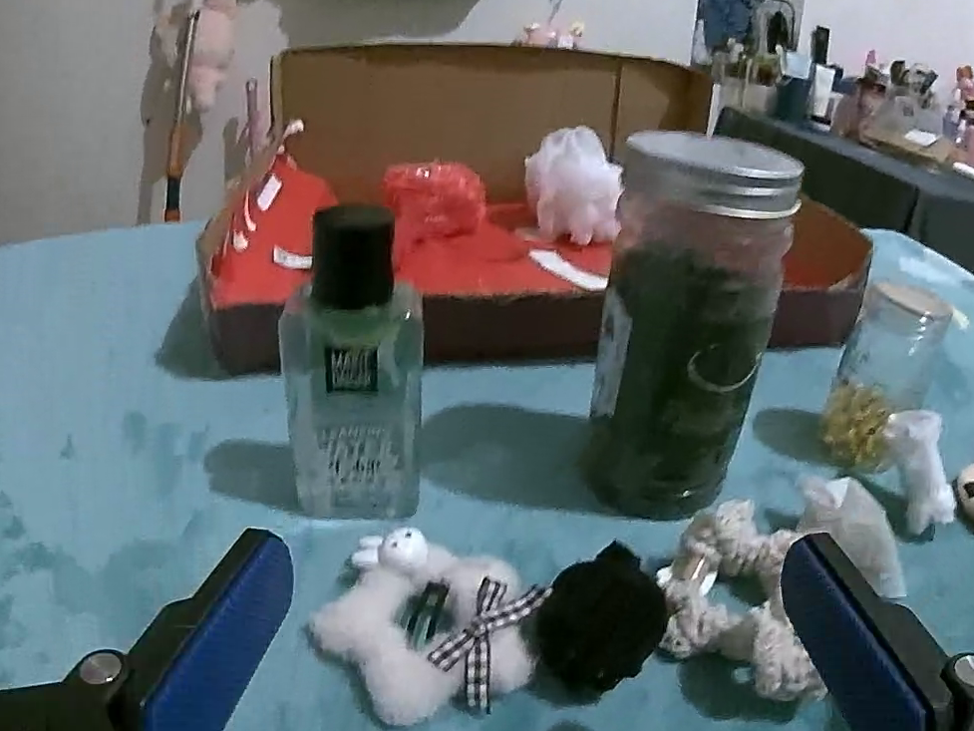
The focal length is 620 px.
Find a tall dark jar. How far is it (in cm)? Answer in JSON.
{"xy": [688, 326], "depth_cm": 17.9}
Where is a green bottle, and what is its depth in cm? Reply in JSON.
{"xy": [351, 376], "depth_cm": 17.7}
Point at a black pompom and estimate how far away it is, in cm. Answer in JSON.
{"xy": [601, 625], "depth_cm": 14.7}
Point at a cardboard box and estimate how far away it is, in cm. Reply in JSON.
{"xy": [498, 126], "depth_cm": 48.4}
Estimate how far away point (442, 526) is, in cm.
20.4
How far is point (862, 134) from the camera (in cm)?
116.1
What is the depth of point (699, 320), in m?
0.177
